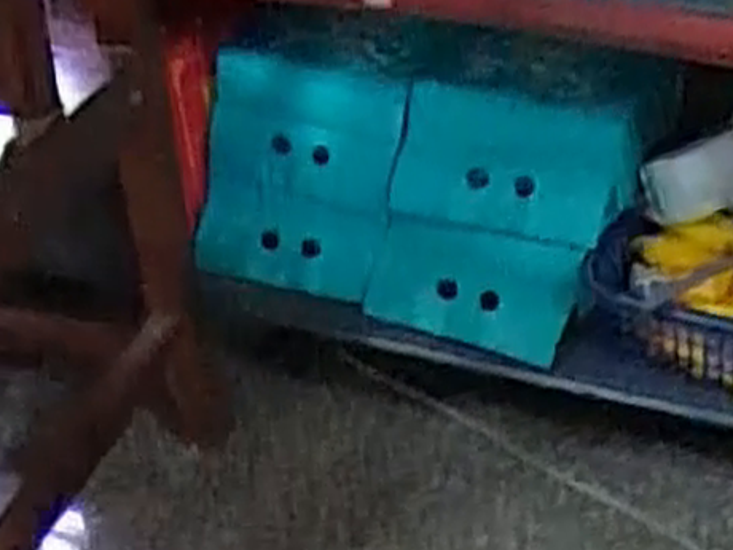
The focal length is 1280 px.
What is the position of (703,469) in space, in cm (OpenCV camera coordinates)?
(34.4, 19.9, 128.4)

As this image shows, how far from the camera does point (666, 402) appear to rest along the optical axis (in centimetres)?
117.2

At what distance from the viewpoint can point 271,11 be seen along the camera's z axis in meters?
1.356

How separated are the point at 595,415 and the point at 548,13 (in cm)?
45.9

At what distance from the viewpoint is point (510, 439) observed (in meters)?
1.363

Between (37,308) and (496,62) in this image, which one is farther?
(37,308)

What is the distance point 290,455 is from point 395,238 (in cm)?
32.7

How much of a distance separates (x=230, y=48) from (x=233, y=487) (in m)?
0.466

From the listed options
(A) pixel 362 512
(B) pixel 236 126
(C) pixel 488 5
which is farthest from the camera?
(B) pixel 236 126

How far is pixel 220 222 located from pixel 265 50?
0.194m

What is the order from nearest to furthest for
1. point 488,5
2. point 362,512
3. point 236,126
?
point 488,5, point 362,512, point 236,126

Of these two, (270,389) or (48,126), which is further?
(270,389)

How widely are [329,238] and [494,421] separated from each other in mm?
266

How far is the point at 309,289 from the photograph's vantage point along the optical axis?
4.577 ft

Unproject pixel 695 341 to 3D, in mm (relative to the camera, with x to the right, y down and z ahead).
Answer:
(298, 61, 1140)

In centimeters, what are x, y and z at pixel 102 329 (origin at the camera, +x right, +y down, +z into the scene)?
(-27.9, 5.7, 139.7)

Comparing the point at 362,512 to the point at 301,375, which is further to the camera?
the point at 301,375

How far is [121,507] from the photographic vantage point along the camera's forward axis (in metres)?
1.321

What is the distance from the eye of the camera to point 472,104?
127.5 centimetres

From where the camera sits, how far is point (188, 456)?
1.311 m

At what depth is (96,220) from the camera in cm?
134.8

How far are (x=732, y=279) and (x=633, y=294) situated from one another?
0.317ft

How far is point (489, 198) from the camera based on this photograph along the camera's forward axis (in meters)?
1.259
